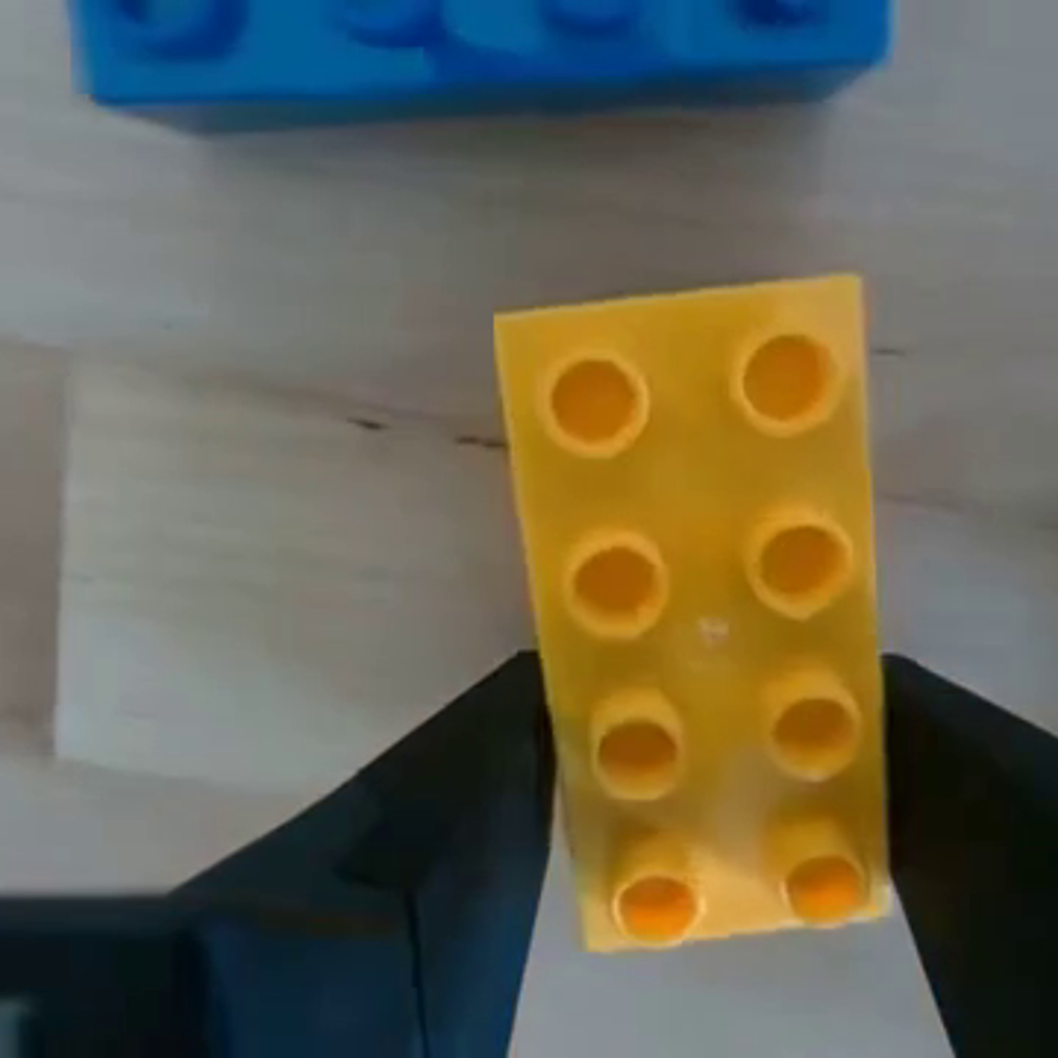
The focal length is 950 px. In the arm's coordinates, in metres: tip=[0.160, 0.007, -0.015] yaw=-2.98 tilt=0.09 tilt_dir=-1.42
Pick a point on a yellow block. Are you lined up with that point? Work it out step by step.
Yellow block: at (706, 589)
Where the gripper would land: (724, 682)
Gap right in the picture ≈ -0.004 m
Gap up in the picture ≈ 0.019 m
Picture right, in the arm's axes = (cos(yaw), sin(yaw)) = (cos(-2.98), sin(-2.98)) = (-0.987, -0.161)
Picture up, in the arm's axes = (-sin(yaw), cos(yaw)) = (0.161, -0.987)
Move = gap right × picture right + gap up × picture up = -0.004 × (-0.987, -0.161) + 0.019 × (0.161, -0.987) = (0.007, -0.018) m
Goal = tip + move = (0.160, 0.007) + (0.007, -0.018) = (0.167, -0.011) m
Length of the move = √(0.007² + (-0.018)²) = 0.019 m
Lined up (within 0.02 m)? 0.019 < 0.02, so yes
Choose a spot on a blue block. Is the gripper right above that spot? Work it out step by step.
Blue block: at (480, 45)
Where the gripper would land: (724, 682)
Gap right in the picture ≈ -0.022 m
Gap up in the picture ≈ 0.063 m
Picture right, in the arm's axes = (cos(yaw), sin(yaw)) = (cos(-2.98), sin(-2.98)) = (-0.987, -0.161)
Picture up, in the arm's axes = (-sin(yaw), cos(yaw)) = (0.161, -0.987)
Move = gap right × picture right + gap up × picture up = -0.022 × (-0.987, -0.161) + 0.063 × (0.161, -0.987) = (0.032, -0.059) m
Goal = tip + move = (0.160, 0.007) + (0.032, -0.059) = (0.192, -0.052) m
Length of the move = √(0.032² + (-0.059)²) = 0.067 m
Lined up (within 0.02 m)? 0.067 ≥ 0.02, so no
